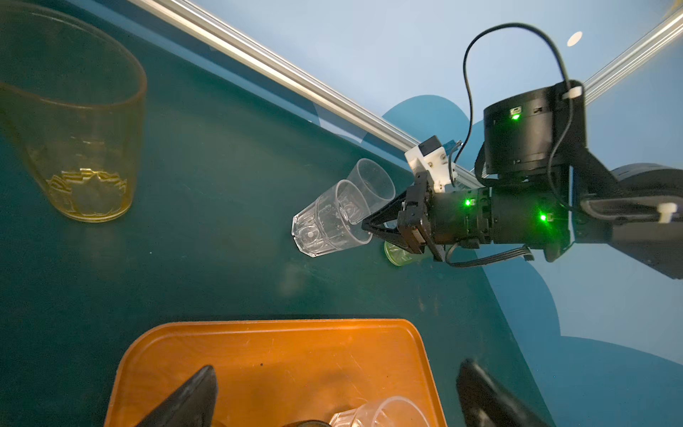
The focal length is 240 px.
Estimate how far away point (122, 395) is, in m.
0.185
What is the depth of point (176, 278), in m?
0.248
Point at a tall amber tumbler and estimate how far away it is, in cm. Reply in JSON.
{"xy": [84, 184], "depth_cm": 18.7}
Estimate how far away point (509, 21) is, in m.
0.450
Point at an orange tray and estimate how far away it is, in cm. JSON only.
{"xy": [295, 369], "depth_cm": 26.8}
